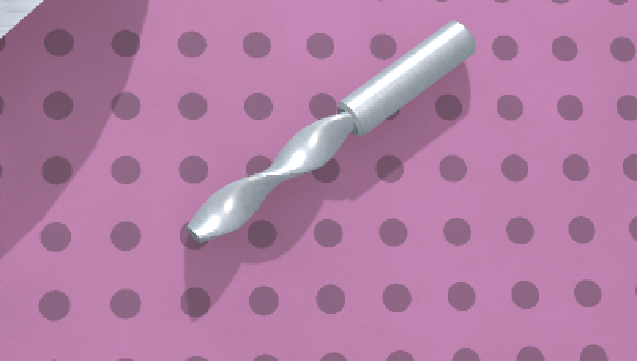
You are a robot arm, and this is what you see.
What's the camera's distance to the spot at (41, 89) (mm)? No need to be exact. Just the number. 218
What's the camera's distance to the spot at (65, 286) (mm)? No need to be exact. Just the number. 208
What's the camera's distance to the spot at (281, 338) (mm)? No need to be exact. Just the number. 211
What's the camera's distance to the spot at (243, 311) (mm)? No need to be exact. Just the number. 212
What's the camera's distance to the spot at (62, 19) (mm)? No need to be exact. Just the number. 223
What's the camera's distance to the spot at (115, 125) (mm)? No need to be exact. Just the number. 218
